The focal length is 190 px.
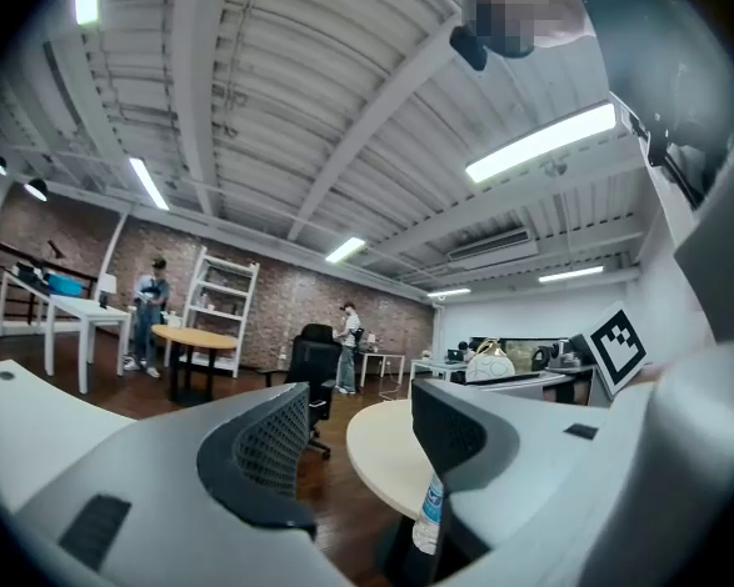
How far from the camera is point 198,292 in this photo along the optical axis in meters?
2.878

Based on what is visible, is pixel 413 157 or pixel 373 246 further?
pixel 373 246

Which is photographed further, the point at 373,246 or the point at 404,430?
the point at 373,246

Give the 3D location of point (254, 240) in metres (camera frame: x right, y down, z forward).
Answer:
(-2.425, -1.139, 3.632)

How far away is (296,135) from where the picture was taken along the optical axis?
5.344ft

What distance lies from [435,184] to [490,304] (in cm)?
459.1

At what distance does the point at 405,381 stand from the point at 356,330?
241.1 centimetres

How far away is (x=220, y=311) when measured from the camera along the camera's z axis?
3.195 m

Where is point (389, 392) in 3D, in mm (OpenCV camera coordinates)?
(482, 2127, 3777)

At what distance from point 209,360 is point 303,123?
2.826 metres

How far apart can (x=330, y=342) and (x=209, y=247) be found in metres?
3.448

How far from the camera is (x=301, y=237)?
396.1 centimetres

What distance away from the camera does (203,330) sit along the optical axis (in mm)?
2975

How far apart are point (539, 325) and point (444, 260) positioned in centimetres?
321.3

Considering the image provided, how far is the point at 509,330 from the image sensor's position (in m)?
4.680

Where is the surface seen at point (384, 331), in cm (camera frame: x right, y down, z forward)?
(51.3, 112.3, 548.9)

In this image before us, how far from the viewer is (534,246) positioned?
96.65 inches

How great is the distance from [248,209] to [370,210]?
7.750 feet

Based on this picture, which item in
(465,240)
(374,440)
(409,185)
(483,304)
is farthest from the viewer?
(483,304)

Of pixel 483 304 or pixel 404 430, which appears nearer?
pixel 404 430

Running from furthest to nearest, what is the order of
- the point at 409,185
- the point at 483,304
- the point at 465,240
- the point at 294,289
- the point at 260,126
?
the point at 483,304 → the point at 294,289 → the point at 465,240 → the point at 409,185 → the point at 260,126

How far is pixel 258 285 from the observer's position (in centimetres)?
366.9

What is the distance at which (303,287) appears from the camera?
4.238 metres
